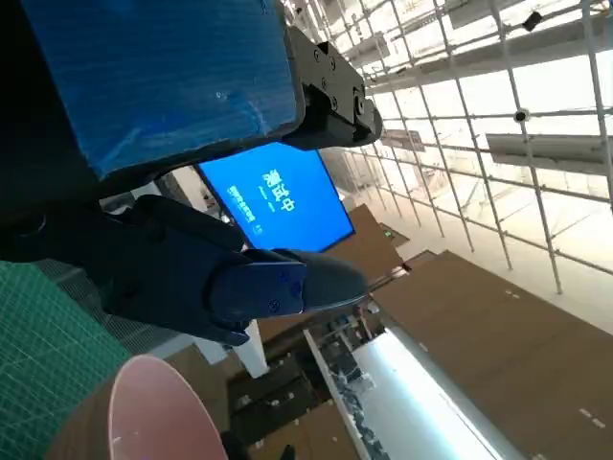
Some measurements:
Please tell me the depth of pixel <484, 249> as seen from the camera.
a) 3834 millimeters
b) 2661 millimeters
a
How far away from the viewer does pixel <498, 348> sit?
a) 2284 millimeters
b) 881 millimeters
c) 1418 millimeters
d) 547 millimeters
a
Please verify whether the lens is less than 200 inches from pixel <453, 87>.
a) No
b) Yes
b
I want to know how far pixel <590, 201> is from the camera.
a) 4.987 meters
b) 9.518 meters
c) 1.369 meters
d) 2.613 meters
d
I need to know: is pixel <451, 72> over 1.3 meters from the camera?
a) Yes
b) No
a
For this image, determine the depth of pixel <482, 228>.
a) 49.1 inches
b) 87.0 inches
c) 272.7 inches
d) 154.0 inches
d
